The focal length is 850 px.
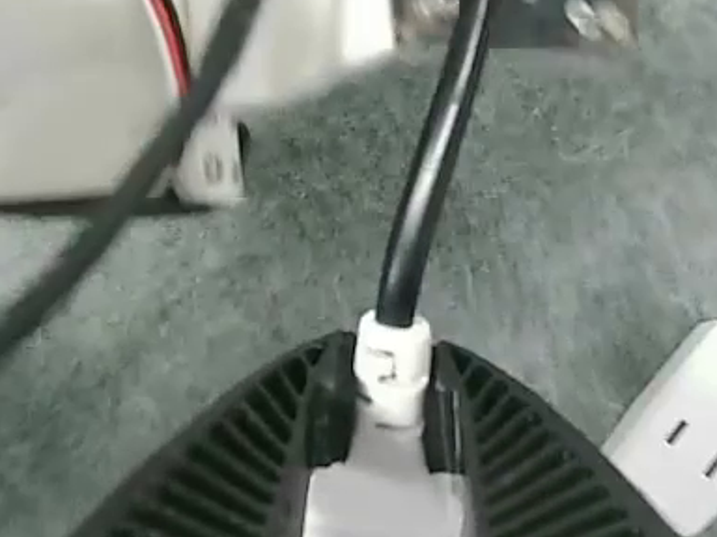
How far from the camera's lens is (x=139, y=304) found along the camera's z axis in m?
0.241

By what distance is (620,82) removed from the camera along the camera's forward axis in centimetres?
24.5

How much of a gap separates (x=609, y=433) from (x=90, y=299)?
0.484 ft

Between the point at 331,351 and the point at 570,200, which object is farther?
the point at 570,200

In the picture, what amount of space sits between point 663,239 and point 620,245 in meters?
0.012

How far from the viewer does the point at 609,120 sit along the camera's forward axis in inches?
9.58

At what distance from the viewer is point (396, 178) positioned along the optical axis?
0.245 m

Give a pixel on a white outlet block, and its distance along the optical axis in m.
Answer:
(712, 424), 0.224 m

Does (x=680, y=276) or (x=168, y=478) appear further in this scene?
(x=680, y=276)

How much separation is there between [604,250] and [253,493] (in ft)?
0.538

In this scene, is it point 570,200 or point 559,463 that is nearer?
point 559,463

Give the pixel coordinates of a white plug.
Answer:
(381,498)

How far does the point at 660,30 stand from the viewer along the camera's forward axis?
246 mm

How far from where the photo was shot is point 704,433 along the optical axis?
22.4cm

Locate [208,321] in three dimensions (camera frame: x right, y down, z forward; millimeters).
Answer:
(-41, 15, 240)

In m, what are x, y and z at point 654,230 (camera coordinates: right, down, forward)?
(0.085, -0.011, 0.237)

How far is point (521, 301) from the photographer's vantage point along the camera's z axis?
23.7 cm

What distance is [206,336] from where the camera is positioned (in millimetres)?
239
